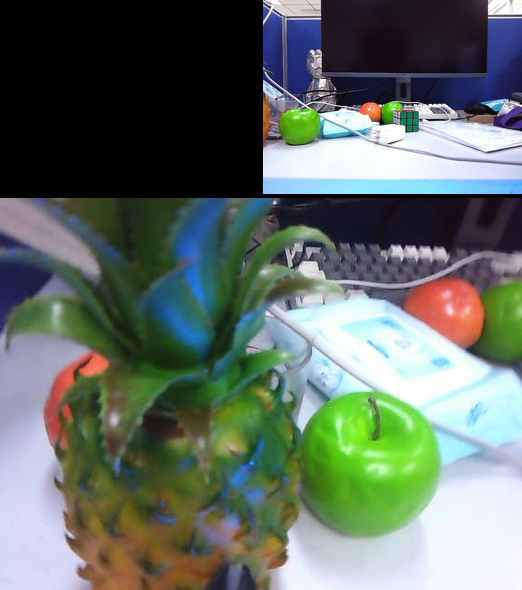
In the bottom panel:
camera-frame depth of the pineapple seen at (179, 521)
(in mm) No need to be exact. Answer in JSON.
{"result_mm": 145}
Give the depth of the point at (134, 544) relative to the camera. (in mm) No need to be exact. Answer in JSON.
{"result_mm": 151}
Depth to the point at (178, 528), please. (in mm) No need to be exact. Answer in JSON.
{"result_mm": 146}
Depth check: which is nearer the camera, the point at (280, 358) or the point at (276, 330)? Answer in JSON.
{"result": "point at (280, 358)"}
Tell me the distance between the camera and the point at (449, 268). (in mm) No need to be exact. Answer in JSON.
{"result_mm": 508}
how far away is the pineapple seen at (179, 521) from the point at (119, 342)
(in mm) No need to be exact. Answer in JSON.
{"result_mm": 63}
